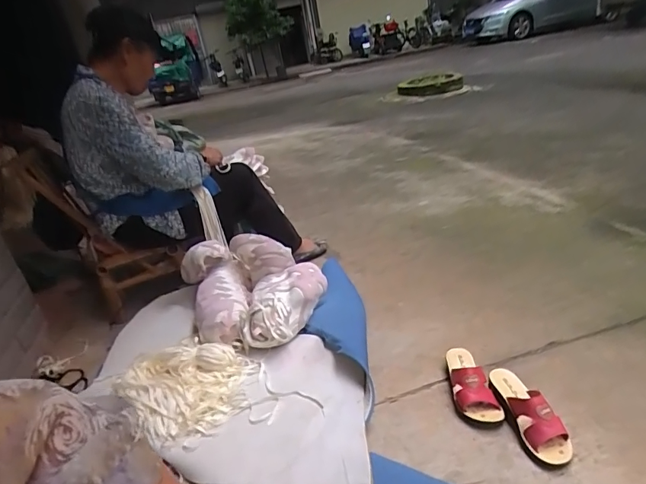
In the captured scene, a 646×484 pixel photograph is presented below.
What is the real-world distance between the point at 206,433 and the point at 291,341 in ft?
1.051

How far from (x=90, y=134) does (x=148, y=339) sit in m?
0.645

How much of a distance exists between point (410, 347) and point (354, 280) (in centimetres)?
40.2

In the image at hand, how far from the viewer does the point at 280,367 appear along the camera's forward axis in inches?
44.74

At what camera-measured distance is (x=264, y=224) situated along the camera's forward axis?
159.9 centimetres

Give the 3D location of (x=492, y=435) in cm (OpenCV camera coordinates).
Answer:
(33.8, 38.7, 88.4)

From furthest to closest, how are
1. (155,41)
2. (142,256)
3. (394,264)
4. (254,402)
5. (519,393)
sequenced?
(394,264), (142,256), (155,41), (254,402), (519,393)

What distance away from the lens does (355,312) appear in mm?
1307

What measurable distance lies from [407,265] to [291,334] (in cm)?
55.1

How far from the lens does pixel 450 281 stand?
1400 millimetres

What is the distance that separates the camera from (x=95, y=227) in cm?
131.8

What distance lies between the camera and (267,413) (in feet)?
3.279

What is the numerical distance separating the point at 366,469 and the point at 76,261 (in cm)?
139.2

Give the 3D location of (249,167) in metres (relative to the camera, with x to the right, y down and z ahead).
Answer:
(-0.253, -0.256, 1.527)

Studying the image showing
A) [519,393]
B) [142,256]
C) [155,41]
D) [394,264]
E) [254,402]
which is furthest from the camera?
[394,264]

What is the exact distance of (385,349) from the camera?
1.175 m

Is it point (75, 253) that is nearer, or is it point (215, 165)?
point (215, 165)

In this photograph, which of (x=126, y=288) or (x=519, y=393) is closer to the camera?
(x=519, y=393)

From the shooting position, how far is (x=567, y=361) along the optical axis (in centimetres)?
106.4

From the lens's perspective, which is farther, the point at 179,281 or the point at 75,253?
the point at 75,253

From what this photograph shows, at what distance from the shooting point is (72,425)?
0.756 ft

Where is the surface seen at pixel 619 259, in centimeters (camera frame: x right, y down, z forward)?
(95.8, 5.8, 143.1)

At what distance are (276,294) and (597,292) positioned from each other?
0.939 metres
